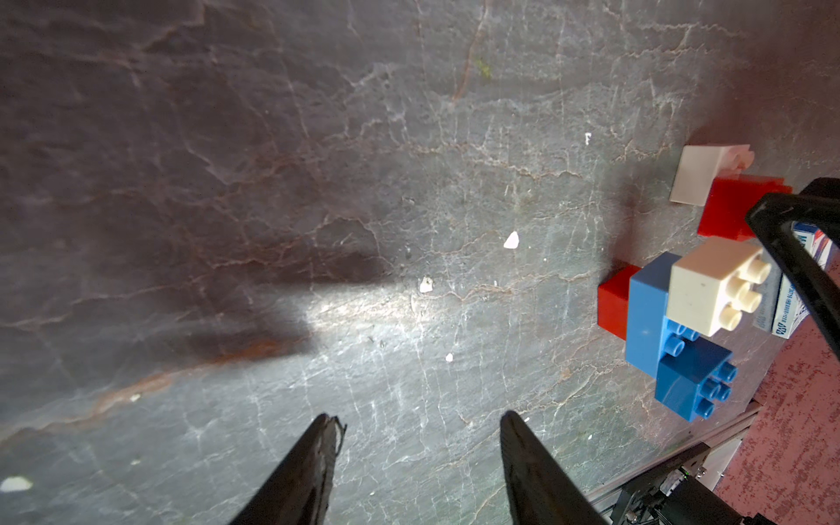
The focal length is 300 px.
**Measure how far the white brick at (701, 292) is from the gripper's fingertips. Answer in inches. Number only.**
5.5

**Distance of the blue bar from the gripper fingertips, in inches? Number only.**
5.8

**What lateral offset do the fingertips have to make up to be aligned with the small blue brick at (692, 386), in inches? Number only. Count left as positive.**
-5.8

**Would moving the gripper 0.8 inches in its pointing direction leave it still before the small blue brick at (692, 386)? (yes/no)**
yes

